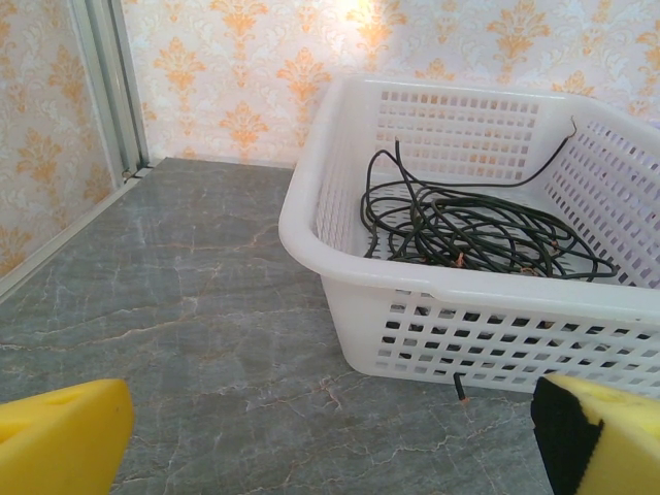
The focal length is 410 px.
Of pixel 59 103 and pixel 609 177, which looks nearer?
pixel 609 177

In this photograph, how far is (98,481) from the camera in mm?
83

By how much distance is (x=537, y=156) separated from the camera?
43.3cm

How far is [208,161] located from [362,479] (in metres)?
0.396

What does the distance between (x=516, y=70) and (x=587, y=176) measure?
139 millimetres

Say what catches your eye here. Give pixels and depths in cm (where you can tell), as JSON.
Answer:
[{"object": "wallpaper", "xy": [361, 15], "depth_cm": 41.1}, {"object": "white basket", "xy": [340, 206]}]

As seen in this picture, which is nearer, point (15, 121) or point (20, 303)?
point (20, 303)

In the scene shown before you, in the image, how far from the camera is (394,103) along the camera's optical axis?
16.89 inches

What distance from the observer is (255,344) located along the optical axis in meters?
0.251

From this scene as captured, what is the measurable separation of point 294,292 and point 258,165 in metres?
0.233

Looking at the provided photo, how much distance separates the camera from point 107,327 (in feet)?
0.838

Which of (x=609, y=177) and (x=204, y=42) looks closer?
(x=609, y=177)

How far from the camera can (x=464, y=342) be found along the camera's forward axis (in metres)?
0.188

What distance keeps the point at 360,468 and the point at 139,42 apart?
1.570ft

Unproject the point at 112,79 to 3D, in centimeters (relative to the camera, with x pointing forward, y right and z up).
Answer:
(44.8, -23.6, 18.8)

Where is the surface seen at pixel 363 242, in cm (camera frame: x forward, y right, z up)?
(33.0, 3.1, 0.5)

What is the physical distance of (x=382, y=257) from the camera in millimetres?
313

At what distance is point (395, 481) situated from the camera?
18.7 centimetres
